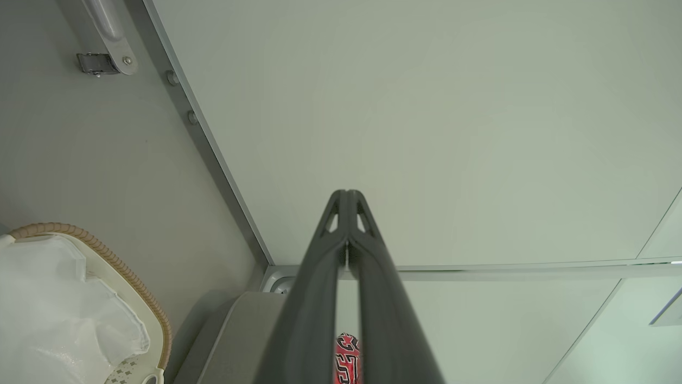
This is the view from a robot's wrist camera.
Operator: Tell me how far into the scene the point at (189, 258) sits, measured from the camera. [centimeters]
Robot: 65.2 cm.
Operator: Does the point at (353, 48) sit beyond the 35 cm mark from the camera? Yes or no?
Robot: Yes.
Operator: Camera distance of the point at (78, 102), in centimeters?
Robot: Around 42.0 cm.
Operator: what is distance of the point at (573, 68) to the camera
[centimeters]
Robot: Its depth is about 45.4 cm.
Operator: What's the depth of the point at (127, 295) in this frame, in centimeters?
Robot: 37.1 cm from the camera.
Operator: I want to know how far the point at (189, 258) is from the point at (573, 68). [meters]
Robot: Somewhere around 0.911 m.
